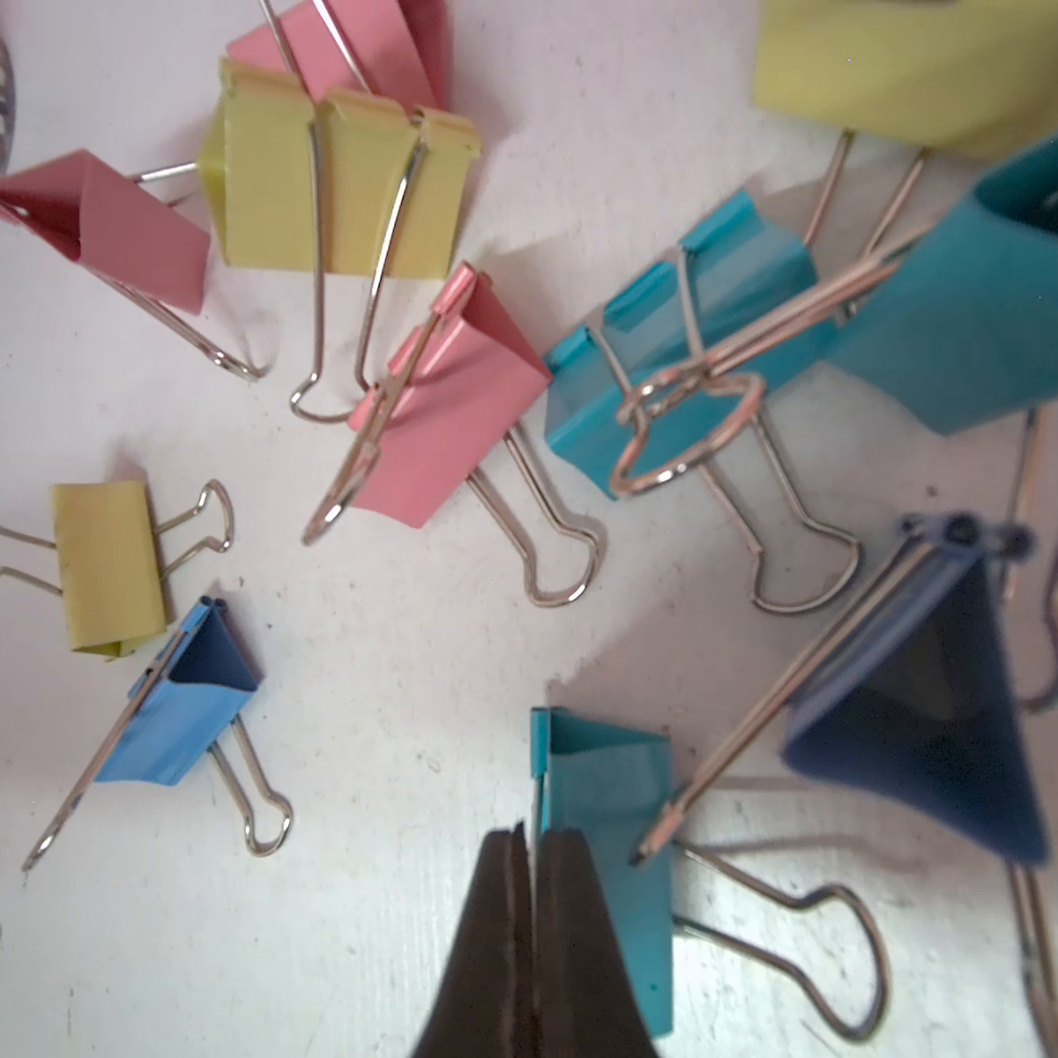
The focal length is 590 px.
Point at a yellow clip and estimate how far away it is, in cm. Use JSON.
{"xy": [972, 78], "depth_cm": 8.8}
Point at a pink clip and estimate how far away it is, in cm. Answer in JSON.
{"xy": [72, 200], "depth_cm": 15.0}
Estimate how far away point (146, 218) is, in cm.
16.2
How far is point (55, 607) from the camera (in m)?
0.224
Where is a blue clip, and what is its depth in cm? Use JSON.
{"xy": [189, 696], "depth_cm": 16.5}
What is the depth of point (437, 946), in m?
0.148
